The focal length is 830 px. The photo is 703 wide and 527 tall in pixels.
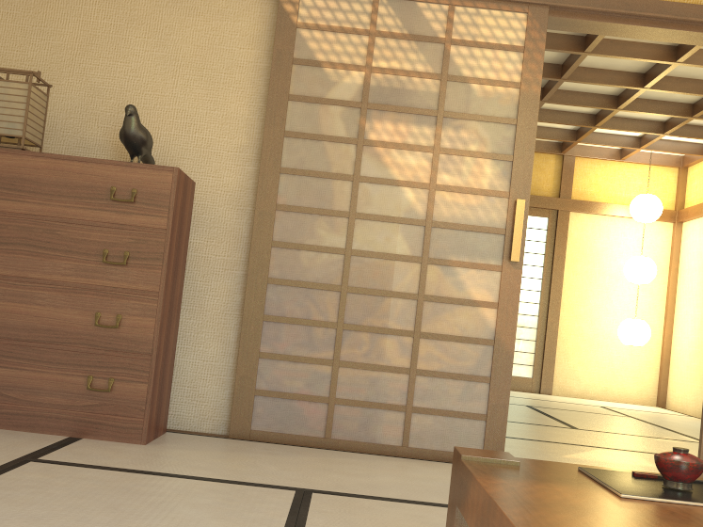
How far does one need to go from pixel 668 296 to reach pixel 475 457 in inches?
350

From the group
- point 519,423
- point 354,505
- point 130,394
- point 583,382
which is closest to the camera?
point 354,505

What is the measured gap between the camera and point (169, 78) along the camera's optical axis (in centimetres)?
421

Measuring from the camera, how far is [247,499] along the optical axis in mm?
2708

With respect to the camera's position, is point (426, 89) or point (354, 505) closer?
point (354, 505)

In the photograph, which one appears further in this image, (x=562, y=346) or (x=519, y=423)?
(x=562, y=346)

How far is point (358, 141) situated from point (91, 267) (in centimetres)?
140

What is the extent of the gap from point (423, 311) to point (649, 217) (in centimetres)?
626

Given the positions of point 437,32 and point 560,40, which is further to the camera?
point 560,40

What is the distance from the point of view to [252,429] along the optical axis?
3.99 m

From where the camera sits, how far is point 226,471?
10.2ft

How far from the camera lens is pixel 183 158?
4.18 meters

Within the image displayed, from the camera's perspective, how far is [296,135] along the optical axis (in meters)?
4.08

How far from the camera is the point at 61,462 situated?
117 inches

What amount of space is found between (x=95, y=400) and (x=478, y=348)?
1.78 meters

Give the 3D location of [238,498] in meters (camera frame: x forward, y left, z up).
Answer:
(2.71, 0.37, -0.77)

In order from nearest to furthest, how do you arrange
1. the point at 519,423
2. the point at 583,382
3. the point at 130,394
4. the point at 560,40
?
the point at 130,394
the point at 519,423
the point at 560,40
the point at 583,382

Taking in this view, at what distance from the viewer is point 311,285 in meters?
4.03

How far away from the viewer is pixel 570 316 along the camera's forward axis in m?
10.0

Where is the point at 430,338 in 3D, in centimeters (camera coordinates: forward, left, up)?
(402, -38, -36)

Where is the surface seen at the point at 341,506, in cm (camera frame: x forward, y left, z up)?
(275, 3, -81)

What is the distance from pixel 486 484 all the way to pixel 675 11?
3.38 m

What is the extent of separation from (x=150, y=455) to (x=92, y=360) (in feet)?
1.68
